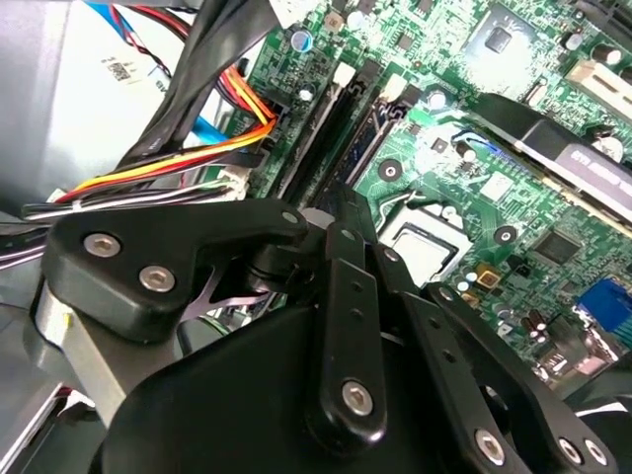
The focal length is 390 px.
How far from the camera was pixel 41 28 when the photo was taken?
0.182m

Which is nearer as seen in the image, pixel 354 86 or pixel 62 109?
pixel 354 86

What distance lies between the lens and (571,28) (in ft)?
0.527

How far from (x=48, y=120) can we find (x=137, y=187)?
100 mm

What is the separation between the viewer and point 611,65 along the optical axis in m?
0.161

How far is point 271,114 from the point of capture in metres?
0.156

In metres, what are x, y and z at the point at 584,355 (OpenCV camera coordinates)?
(0.150, 0.068, 0.216)

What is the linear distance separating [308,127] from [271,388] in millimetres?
133

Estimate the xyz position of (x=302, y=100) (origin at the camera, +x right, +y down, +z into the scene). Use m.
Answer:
(-0.005, -0.058, 0.170)

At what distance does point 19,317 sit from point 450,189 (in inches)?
8.06

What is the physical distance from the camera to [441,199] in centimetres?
20.2

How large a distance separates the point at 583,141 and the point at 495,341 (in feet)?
0.215

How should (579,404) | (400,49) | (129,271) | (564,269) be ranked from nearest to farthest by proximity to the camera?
1. (129,271)
2. (400,49)
3. (579,404)
4. (564,269)

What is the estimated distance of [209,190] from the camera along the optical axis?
0.167 metres

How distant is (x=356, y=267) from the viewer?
105 mm

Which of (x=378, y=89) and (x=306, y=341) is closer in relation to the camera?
(x=306, y=341)

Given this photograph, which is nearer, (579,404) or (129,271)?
(129,271)

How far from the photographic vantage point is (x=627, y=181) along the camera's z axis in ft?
0.394

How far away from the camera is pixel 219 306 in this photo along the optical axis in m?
0.108

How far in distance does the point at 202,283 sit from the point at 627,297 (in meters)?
0.230

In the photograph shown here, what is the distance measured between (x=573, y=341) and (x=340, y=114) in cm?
19.3

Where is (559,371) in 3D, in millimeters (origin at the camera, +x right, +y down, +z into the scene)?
(157, 89, 248)

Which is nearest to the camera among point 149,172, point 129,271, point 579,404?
point 129,271
